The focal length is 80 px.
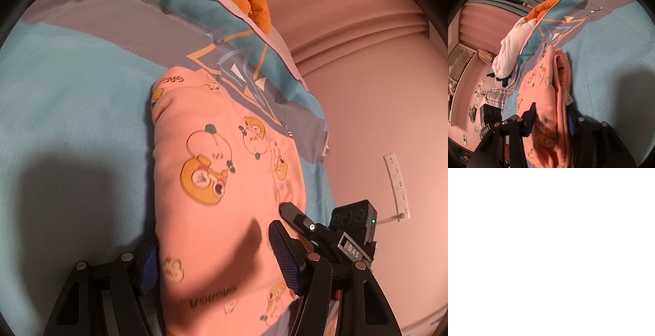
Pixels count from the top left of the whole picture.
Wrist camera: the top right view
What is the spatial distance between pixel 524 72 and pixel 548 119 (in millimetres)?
368

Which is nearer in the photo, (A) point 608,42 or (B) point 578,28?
(A) point 608,42

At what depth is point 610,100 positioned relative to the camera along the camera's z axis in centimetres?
6.1

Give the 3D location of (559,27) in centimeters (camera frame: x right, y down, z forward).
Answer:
(2.8, -21.1, 23.8)

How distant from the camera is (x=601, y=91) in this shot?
0.238 ft

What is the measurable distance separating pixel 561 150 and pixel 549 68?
0.104 metres

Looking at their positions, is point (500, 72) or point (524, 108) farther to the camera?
point (500, 72)

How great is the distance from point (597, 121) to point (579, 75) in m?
0.065

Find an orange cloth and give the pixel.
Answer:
[538, 9]

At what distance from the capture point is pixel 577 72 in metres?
0.112

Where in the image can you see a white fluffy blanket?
[510,54]

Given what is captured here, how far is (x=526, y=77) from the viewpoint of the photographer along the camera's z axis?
21.3cm

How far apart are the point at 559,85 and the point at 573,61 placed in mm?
54

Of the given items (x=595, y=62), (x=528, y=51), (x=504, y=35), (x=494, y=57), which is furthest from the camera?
(x=494, y=57)

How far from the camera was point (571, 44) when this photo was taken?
14.6 cm

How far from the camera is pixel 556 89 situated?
0.330ft

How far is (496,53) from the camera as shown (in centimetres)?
123.7

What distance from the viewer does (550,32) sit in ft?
0.881

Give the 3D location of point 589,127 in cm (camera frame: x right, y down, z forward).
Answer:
(3.6, 4.0, 6.1)
